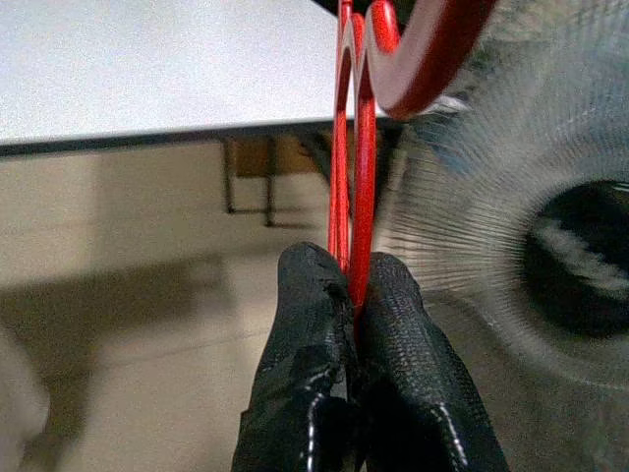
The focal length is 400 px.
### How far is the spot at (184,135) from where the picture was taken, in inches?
13.9 inches

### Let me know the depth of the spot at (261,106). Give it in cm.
39.7 centimeters

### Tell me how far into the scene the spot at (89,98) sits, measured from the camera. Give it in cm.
36.8 centimeters

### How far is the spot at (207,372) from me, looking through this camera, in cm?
88.9 centimeters

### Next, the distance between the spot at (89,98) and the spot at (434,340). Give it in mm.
407 millimeters

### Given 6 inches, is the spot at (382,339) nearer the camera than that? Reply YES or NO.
YES

